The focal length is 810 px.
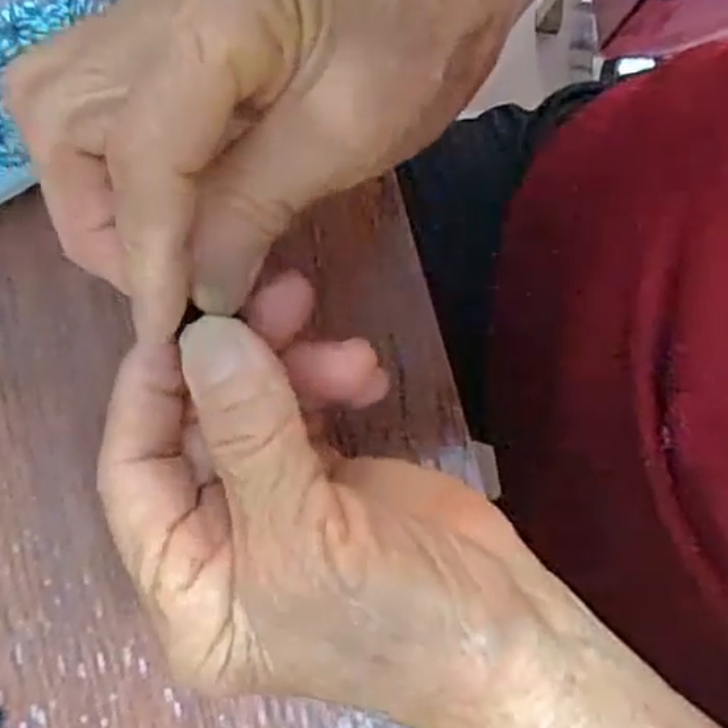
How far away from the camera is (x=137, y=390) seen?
19.1 centimetres

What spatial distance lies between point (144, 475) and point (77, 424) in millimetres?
95

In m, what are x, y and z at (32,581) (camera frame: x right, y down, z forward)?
(-0.110, 0.071, 0.260)

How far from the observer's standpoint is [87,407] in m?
0.27

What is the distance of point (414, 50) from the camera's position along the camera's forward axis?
0.563 ft

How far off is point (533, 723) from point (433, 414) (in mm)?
114

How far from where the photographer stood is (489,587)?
0.622ft

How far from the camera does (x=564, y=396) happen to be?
0.35 meters

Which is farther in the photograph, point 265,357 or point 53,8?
point 53,8

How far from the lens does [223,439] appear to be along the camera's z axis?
0.582 ft

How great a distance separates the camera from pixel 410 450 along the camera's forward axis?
0.28 metres

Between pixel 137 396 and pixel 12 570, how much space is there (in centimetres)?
11.0

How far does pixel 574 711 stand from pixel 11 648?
0.551ft

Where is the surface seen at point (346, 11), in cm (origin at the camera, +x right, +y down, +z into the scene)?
(-0.4, -7.3, 16.2)

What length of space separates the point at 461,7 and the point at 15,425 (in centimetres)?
19.4

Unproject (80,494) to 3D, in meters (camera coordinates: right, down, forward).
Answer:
(-0.096, 0.044, 0.267)

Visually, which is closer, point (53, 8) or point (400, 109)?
point (400, 109)

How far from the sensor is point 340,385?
0.20 metres

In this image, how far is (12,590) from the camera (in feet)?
0.85
